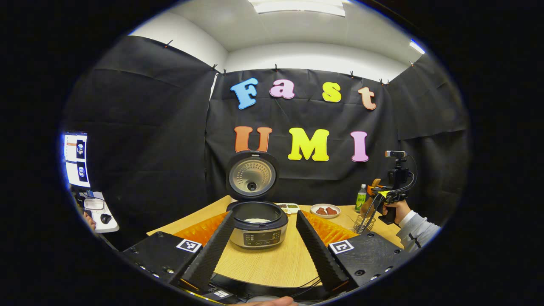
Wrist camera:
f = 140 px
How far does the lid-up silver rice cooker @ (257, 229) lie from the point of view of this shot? 356 mm
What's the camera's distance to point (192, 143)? 983 mm
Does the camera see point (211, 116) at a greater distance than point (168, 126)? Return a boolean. true
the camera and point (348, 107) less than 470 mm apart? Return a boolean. false
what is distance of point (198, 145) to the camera 1041 mm
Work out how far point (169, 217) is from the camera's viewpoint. 735 mm
